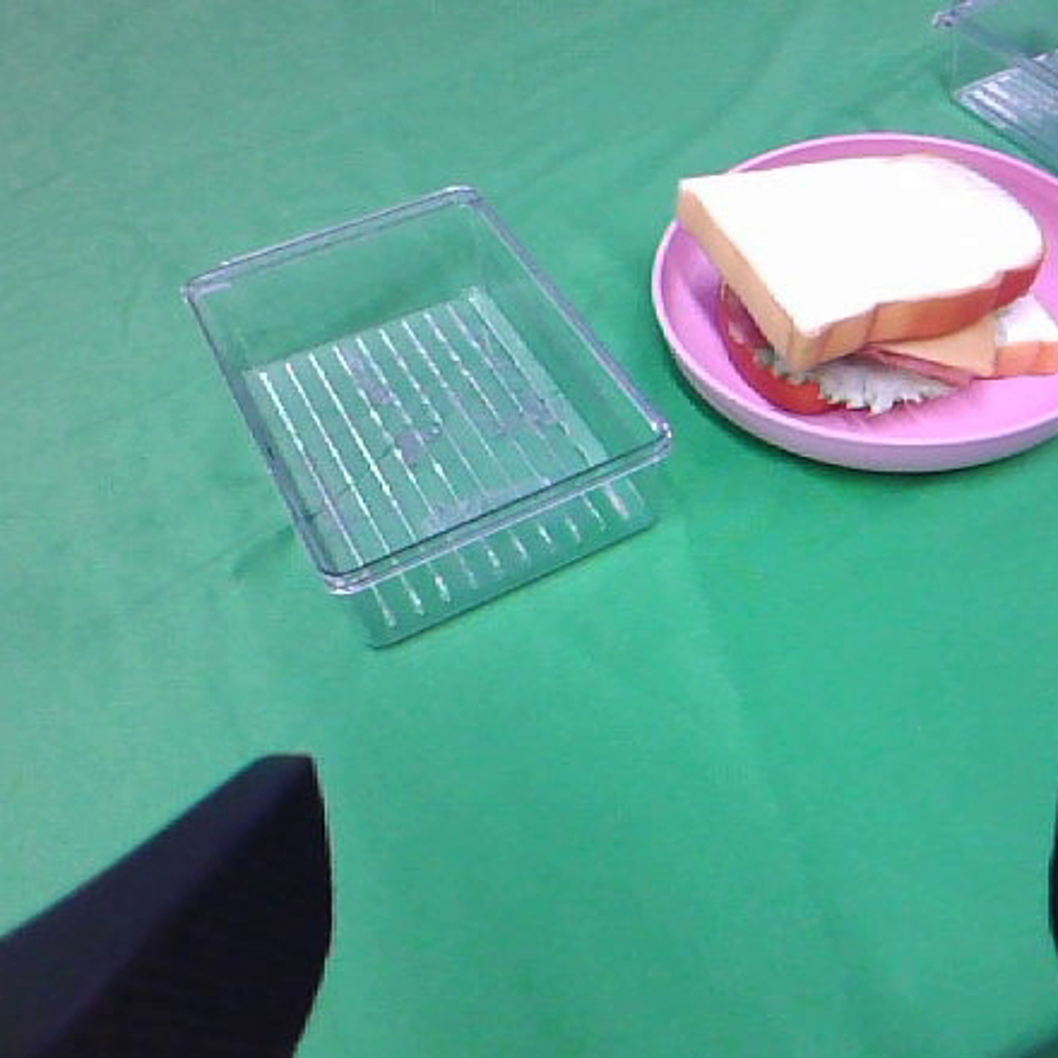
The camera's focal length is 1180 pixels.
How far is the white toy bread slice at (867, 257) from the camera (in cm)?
48.4
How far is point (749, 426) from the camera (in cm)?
47.9
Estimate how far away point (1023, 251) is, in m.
0.479
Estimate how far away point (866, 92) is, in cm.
66.8
